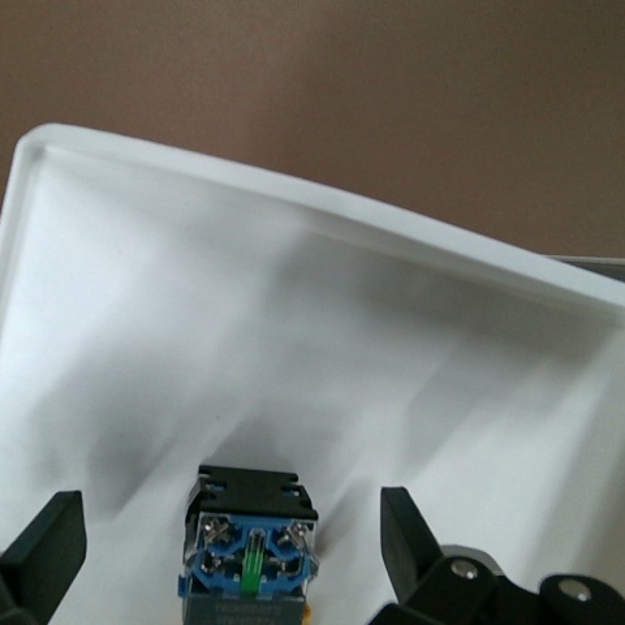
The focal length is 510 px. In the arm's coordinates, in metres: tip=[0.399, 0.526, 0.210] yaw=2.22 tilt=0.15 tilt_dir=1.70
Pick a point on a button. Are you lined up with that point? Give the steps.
Button: at (250, 548)
Going straight down, the gripper lands at: (233, 497)
Error right in the picture ≈ 0.003 m
Error up in the picture ≈ 0.000 m
Picture right, in the arm's axes = (cos(yaw), sin(yaw)) = (cos(2.22), sin(2.22)) = (-0.605, 0.797)
Picture up, in the arm's axes = (-sin(yaw), cos(yaw)) = (-0.797, -0.605)
Move = error right × picture right + error up × picture up = 0.003 × (-0.605, 0.797) + 0.000 × (-0.797, -0.605) = (-0.002, 0.002) m
Target = tip + move = (0.399, 0.526) + (-0.002, 0.002) = (0.397, 0.528) m
Distance to move = √((-0.002)² + 0.002²) = 0.003 m
Lined up (within 0.02 m)? 0.003 < 0.02, so yes
